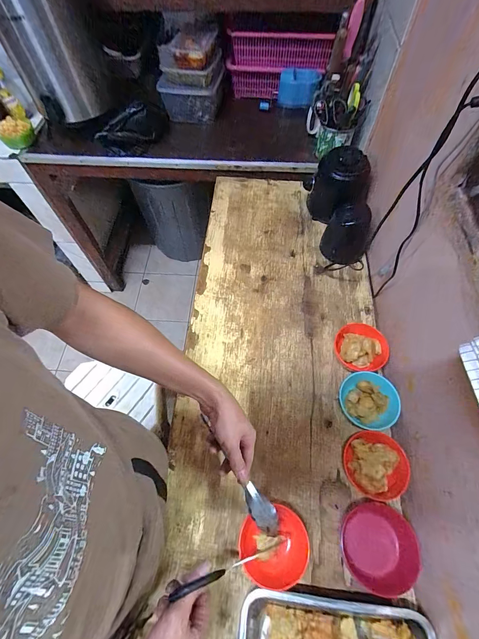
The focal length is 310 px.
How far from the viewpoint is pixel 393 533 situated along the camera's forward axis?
0.504 meters

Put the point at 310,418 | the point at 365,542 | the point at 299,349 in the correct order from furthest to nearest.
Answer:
1. the point at 299,349
2. the point at 310,418
3. the point at 365,542

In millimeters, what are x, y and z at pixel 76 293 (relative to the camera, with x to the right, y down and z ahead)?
(-204, -32, 384)

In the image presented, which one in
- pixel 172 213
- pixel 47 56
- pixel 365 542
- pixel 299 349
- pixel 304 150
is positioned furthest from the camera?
pixel 172 213

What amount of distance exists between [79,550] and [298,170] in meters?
0.996

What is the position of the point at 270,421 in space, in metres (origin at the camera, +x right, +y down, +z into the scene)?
(0.064, 0.208, 0.626)

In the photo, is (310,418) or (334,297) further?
(334,297)

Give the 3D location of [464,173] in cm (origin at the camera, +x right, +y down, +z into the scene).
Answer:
(33.2, -21.5, 45.1)

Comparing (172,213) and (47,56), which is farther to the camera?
(172,213)

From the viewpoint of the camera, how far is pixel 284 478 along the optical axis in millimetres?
577

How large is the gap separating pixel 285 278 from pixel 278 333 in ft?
0.534

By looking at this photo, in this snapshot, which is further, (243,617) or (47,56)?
(47,56)

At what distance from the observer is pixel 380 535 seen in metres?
0.507

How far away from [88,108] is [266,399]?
103.3 cm

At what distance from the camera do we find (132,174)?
1.039m

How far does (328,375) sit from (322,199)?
491 mm

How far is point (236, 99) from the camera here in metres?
1.130

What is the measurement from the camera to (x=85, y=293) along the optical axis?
39.3 centimetres

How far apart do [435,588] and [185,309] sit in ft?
4.603

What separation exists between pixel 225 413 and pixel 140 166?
0.867 m

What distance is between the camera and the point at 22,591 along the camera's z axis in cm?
21.7

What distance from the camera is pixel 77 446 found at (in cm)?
27.3

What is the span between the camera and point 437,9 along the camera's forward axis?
0.557 meters
